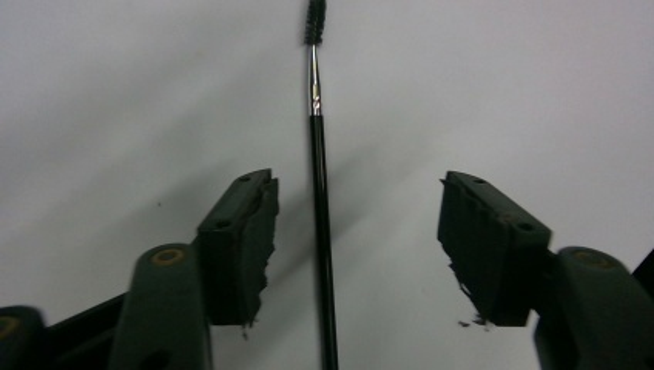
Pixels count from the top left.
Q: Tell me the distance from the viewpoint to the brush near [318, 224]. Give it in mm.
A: Depth: 141 mm.
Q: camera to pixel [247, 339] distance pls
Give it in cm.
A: Approximately 13.6 cm.
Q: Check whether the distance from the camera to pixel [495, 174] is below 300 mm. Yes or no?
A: Yes
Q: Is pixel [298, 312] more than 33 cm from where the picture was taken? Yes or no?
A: No
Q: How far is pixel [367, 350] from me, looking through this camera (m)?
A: Maybe 0.144 m.
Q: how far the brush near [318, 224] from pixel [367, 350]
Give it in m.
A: Best guess: 0.059 m.
